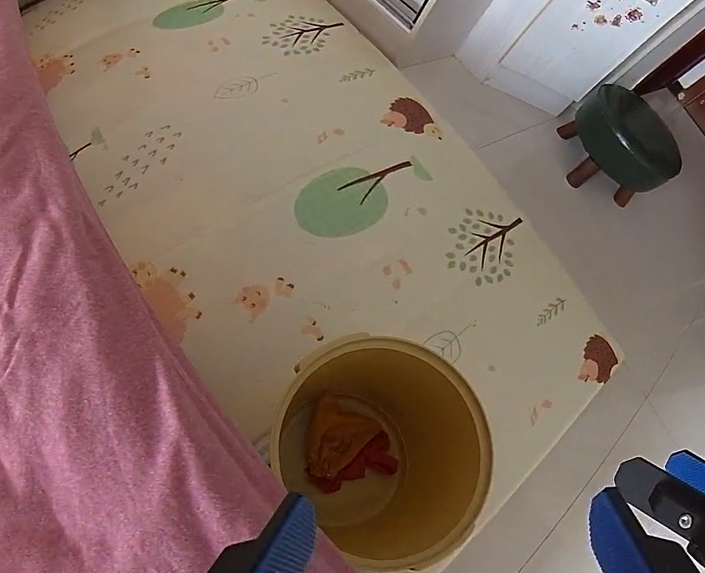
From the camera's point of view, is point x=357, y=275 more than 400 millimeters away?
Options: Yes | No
Yes
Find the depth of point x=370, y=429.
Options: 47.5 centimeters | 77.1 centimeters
77.1 centimeters
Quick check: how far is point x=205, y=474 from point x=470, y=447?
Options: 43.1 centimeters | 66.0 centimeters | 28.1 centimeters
43.1 centimeters
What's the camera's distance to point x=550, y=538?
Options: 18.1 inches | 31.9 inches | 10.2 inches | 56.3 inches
31.9 inches
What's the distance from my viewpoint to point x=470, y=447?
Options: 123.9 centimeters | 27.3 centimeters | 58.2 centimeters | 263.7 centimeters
58.2 centimeters
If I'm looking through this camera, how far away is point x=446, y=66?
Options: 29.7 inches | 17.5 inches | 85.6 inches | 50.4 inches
50.4 inches
